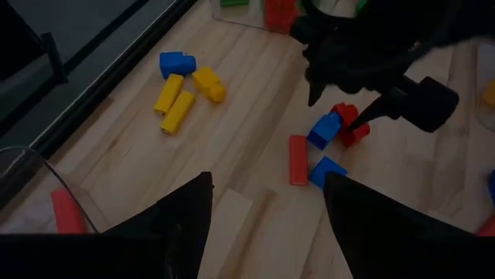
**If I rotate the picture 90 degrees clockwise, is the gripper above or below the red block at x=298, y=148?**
Above

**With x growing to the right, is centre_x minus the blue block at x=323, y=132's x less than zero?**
Yes

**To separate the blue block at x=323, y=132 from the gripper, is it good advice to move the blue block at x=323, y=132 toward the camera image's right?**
Yes

